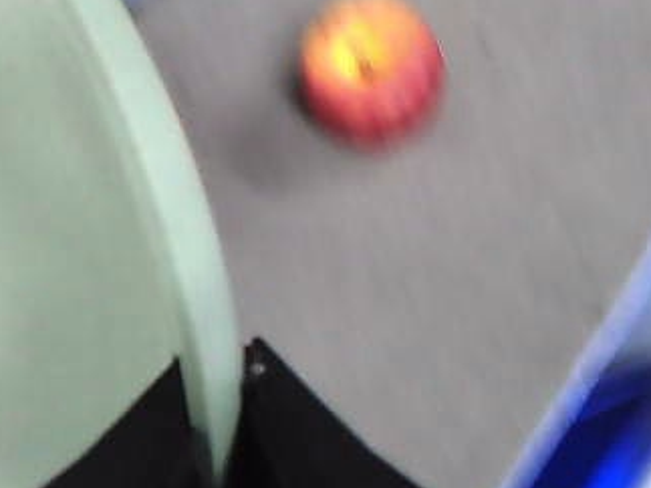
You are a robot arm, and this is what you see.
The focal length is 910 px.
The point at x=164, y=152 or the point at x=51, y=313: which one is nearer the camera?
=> The point at x=164, y=152.
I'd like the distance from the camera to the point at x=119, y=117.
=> Around 9.9 cm.
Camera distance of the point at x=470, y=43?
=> Around 52.2 cm.
